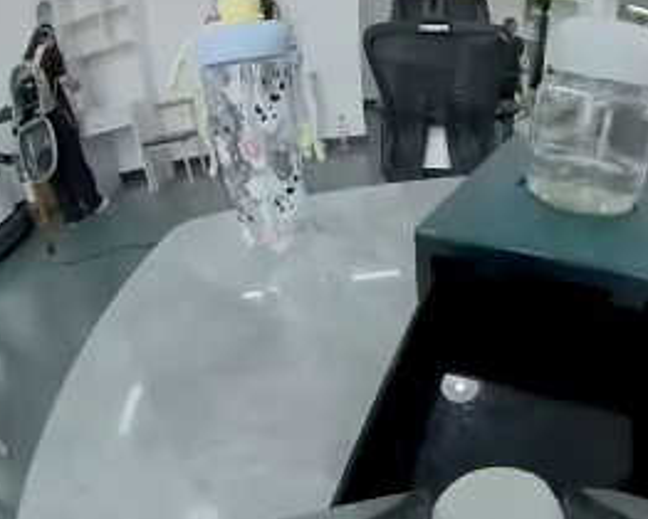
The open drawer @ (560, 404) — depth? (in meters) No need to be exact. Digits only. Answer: 0.18
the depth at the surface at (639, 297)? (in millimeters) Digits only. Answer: 125
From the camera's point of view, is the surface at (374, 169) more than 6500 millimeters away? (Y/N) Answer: N
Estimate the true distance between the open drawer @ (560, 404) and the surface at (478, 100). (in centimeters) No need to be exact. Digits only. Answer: 136
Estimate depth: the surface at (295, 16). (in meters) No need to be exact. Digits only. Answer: 3.35
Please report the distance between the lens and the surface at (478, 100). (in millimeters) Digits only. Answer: 1279
